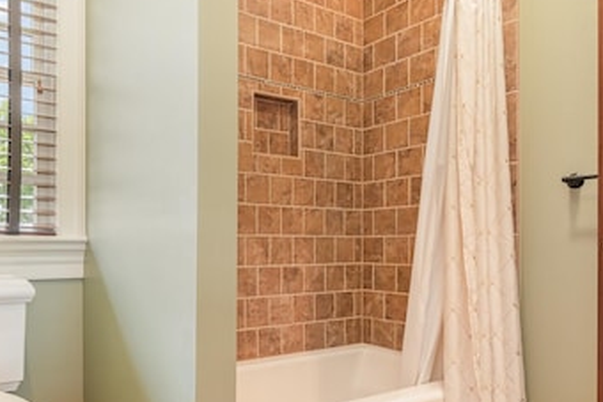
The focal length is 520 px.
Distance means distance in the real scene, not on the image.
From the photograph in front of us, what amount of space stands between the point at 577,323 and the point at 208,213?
168 cm

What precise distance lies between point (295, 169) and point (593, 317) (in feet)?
4.72

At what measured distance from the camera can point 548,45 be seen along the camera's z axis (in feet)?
7.99

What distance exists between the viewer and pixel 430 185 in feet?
7.51

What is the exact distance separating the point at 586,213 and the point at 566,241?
0.13 metres

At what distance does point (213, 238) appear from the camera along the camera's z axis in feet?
4.32

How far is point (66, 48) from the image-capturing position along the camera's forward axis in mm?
1991

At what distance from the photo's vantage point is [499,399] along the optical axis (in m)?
2.12

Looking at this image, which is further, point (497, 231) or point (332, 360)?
point (332, 360)

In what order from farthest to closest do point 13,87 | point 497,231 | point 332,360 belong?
point 332,360
point 497,231
point 13,87

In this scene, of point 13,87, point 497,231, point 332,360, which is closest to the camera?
point 13,87

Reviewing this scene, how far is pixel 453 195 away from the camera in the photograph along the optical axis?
2222 millimetres

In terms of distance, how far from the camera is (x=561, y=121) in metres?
2.37

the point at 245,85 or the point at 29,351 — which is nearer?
the point at 29,351

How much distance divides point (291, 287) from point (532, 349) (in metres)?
1.10

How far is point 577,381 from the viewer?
87.5 inches

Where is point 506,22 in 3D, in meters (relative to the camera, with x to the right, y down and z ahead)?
(0.85, -0.75, 2.57)

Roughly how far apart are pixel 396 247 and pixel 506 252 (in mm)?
694

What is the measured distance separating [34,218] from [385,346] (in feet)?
6.35

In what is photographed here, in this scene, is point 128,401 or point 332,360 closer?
point 128,401

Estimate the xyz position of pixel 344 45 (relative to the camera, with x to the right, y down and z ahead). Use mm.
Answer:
(205, -836, 3062)

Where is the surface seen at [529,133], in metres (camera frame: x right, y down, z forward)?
(0.93, -0.26, 2.45)

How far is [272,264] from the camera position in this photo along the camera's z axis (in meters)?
2.65
